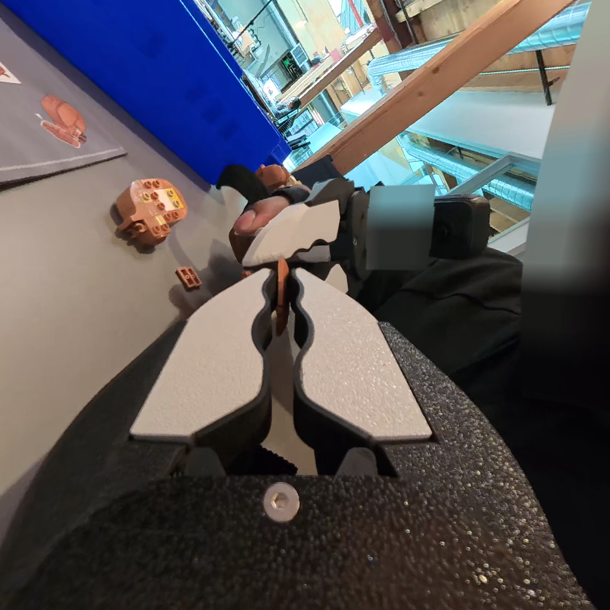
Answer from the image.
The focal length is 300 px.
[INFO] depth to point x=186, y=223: 264 millimetres
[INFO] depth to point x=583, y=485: 210 millimetres
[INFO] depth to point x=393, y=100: 1563 millimetres
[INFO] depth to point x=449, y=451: 63 millimetres
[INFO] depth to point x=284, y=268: 132 millimetres
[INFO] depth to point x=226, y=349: 83 millimetres
